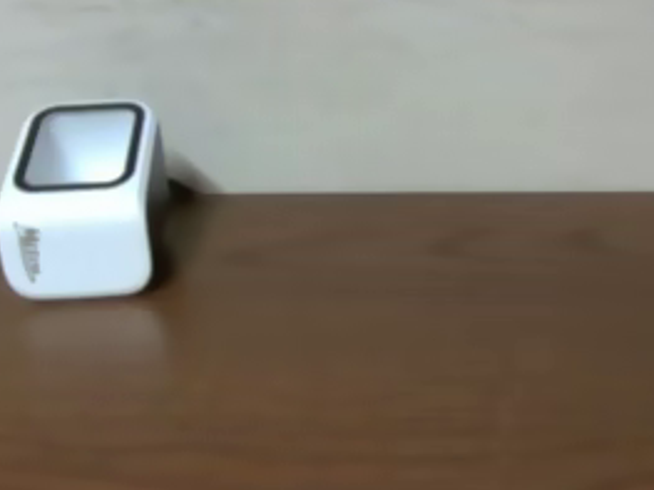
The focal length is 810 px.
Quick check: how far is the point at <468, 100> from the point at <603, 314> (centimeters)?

Somewhere around 20.3 cm.

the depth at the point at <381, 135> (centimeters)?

About 60.0 cm.

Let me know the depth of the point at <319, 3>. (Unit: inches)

Roughly 22.3 in from the viewpoint.

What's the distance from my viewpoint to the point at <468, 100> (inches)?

Its depth is about 22.9 in.

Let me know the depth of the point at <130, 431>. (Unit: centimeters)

Estimated at 38.4 cm.

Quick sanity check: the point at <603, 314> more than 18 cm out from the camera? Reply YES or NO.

YES.

